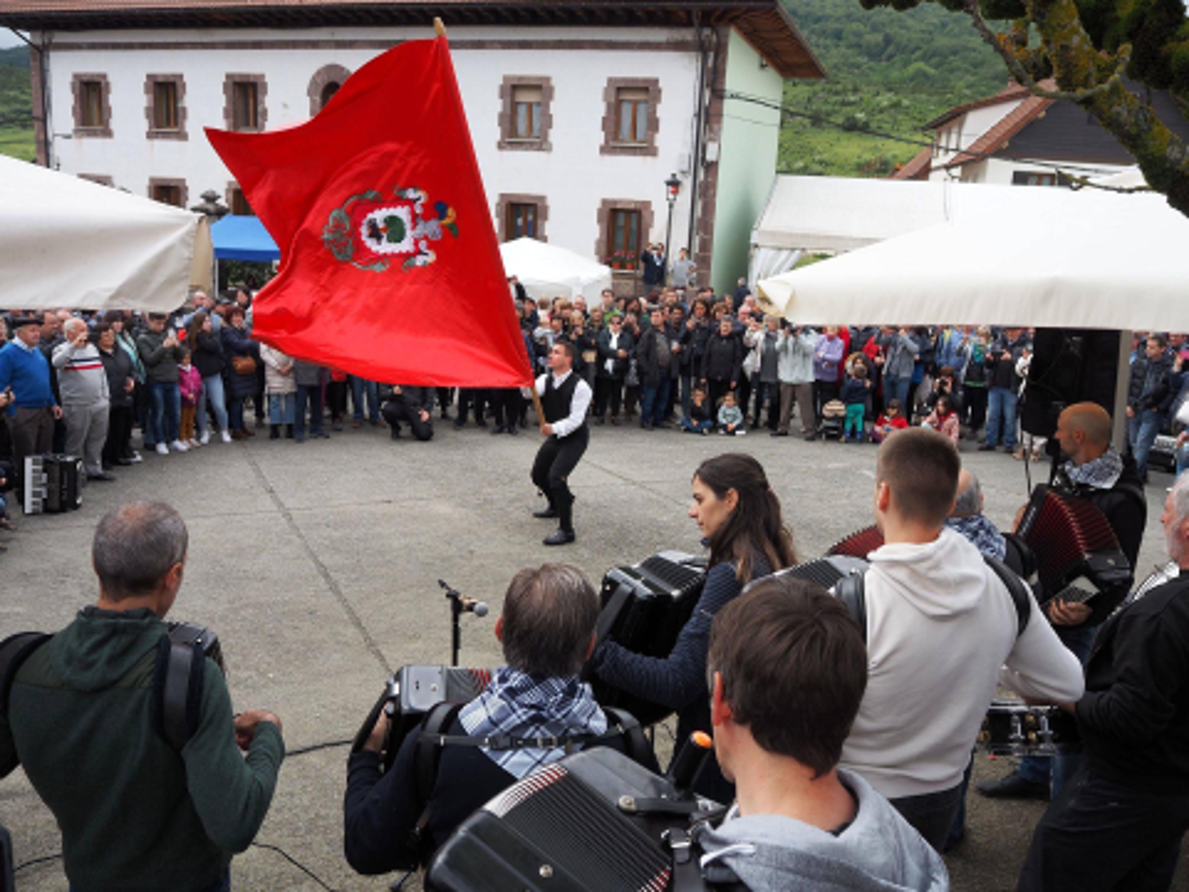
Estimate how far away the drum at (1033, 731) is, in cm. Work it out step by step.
Endpoints: (978, 735), (1077, 735)
Actual size ≈ 32.1 cm
Size in the image = 1077 − 978 = 99 px
Focal length ≈ 1000 px
Distance = focal length × actual size / size in the image = 1000 × 32.1 / 99 = 324.2 cm
